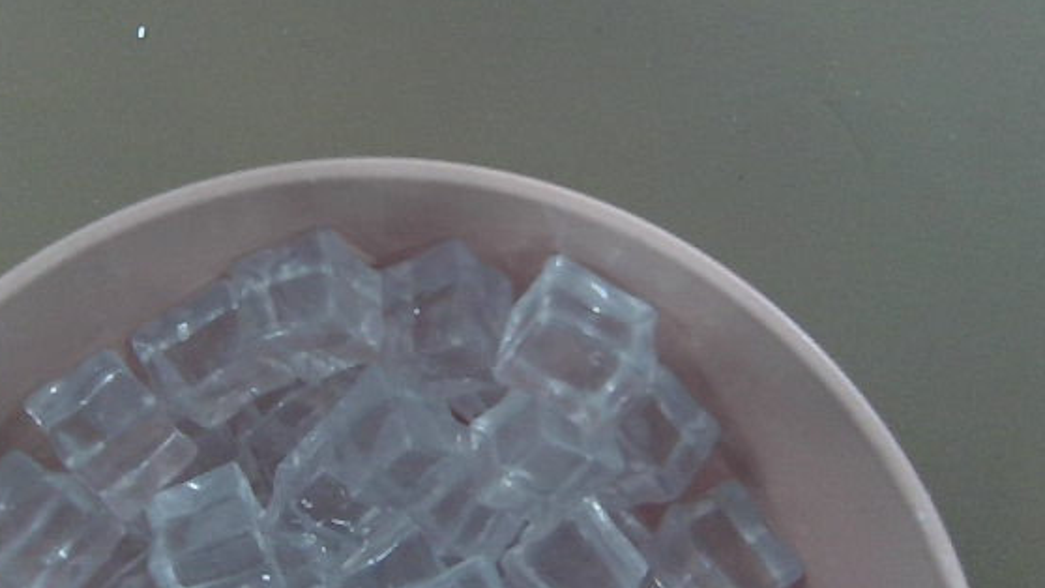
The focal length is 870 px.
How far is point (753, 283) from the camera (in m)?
0.24
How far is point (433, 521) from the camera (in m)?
0.18
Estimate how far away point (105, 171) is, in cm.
23.7
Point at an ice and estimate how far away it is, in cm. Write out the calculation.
Position in the image: (577, 343)
Opposite edges: (513, 309), (649, 379)
Size in pixels = √((649 - 513)² + (379 - 309)²) = 153 px
Real size ≈ 3.1 cm
Depth = focal length × real size / size in pixels = 870 × 3.1 / 153 = 17.6 cm
